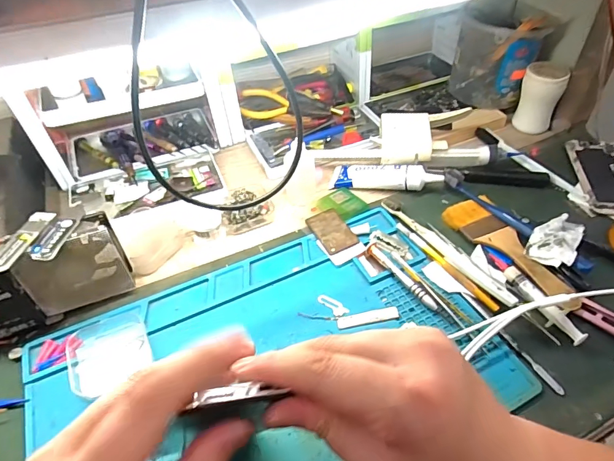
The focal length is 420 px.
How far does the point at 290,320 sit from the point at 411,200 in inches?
8.30

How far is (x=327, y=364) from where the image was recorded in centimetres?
17.8

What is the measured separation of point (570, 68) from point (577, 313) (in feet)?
1.130

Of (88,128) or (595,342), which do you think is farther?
(88,128)

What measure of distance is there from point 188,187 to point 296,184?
13.6cm

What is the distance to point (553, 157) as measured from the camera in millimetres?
555

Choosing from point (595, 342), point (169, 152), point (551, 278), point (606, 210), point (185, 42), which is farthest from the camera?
point (169, 152)

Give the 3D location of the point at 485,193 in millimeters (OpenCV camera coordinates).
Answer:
(215, -44, 494)

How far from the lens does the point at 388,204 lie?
48.2cm

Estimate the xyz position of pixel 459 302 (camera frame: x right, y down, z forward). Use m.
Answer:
(0.147, 0.069, 0.395)

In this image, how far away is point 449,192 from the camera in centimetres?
51.0

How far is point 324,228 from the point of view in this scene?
465mm

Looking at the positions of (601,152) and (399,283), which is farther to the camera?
(601,152)

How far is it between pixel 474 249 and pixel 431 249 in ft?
0.141

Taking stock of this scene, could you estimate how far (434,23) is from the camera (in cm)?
71.9

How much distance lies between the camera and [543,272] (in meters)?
0.401

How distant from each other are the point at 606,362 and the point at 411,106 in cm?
42.2

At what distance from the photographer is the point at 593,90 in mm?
514

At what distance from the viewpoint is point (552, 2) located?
554 millimetres

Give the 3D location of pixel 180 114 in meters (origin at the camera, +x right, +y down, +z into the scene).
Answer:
(-0.187, -0.173, 0.648)

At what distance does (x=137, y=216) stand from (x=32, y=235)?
11.9cm

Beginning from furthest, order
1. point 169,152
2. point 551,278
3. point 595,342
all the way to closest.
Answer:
1. point 169,152
2. point 551,278
3. point 595,342

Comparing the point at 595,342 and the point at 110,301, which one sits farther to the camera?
the point at 110,301
